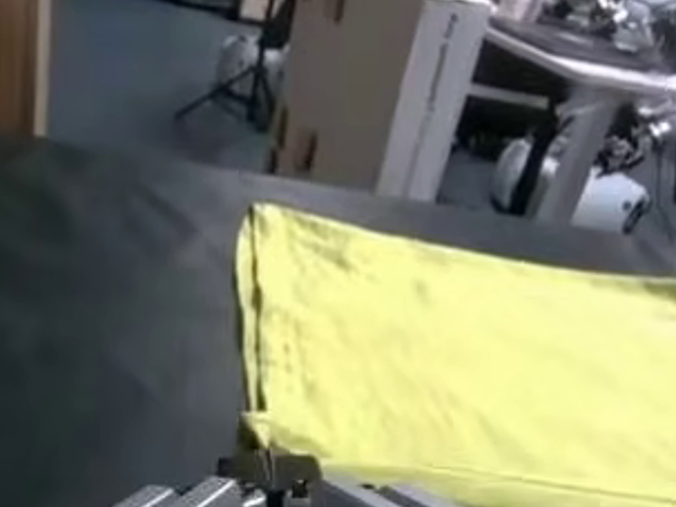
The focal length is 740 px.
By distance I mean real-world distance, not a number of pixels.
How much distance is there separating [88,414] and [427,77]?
38.88 inches

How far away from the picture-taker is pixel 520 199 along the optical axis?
2.546 m

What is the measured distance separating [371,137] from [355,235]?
2.705 ft

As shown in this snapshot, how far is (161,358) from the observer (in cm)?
31.1

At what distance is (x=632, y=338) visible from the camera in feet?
1.455

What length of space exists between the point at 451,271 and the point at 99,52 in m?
3.846

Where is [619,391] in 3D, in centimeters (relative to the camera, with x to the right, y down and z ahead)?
(13.9, 7.0, 38.4)

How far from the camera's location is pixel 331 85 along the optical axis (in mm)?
1465

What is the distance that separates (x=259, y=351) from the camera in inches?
13.17

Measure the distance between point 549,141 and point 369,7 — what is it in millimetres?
1313

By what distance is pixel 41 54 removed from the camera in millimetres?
934

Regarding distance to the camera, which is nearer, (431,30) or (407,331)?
(407,331)

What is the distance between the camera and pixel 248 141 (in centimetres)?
319.4

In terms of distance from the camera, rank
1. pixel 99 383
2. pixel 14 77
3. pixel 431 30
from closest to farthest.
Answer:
1. pixel 99 383
2. pixel 14 77
3. pixel 431 30

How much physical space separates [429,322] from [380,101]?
0.883 meters

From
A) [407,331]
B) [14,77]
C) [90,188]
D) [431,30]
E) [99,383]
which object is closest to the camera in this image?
[99,383]

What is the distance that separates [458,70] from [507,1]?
753 mm

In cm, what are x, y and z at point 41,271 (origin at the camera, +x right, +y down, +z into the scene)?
(-14.8, 0.9, 34.9)

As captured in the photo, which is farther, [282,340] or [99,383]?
[282,340]

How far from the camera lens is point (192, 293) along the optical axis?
1.200 ft

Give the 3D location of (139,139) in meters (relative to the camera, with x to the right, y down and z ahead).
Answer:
(-0.795, -0.452, 2.871)

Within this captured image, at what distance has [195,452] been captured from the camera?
266mm

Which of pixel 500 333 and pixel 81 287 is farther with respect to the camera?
pixel 500 333
